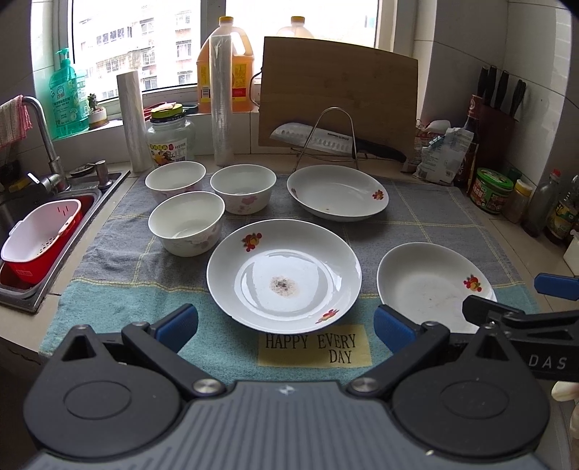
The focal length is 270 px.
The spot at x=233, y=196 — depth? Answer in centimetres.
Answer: 38.1 centimetres.
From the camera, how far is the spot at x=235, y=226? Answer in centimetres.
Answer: 40.7 centimetres.
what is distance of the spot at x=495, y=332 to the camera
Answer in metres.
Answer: 0.073 metres.
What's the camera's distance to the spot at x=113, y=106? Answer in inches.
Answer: 23.5 inches.
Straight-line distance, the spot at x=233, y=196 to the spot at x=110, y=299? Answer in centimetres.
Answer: 22.5 centimetres.
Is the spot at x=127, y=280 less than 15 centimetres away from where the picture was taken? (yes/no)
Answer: No.
